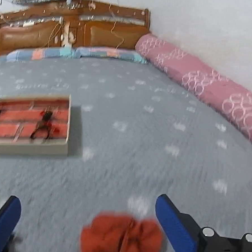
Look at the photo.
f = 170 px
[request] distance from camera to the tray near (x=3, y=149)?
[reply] 263 mm
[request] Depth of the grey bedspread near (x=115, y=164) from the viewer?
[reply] 317 mm
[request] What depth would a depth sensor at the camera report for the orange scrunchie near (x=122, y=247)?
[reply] 143 mm
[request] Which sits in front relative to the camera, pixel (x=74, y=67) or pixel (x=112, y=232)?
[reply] pixel (x=112, y=232)
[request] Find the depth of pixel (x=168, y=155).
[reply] 369 mm
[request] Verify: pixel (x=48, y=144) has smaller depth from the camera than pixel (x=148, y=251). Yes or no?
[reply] no
